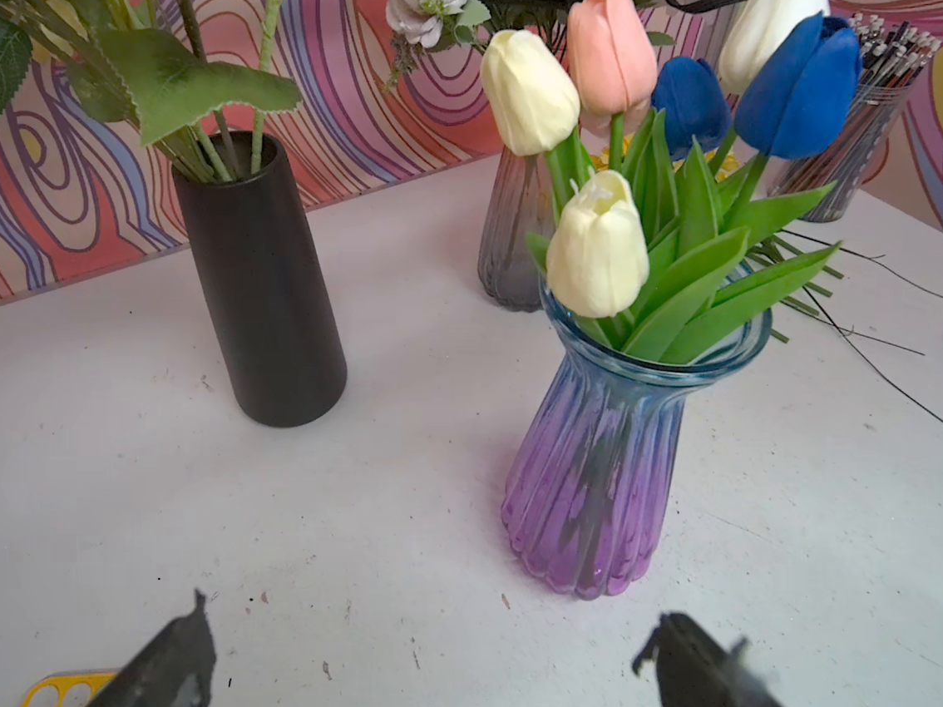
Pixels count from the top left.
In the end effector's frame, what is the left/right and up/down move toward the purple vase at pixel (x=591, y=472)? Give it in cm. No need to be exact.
Right by 9 centimeters, down by 11 centimeters
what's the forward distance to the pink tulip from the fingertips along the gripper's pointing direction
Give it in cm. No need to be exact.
18 centimeters
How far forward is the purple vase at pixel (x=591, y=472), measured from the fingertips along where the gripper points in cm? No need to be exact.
17 centimeters
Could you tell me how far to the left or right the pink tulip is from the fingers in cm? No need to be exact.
Right by 7 centimeters
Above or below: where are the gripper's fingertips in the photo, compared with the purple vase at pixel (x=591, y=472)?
Below
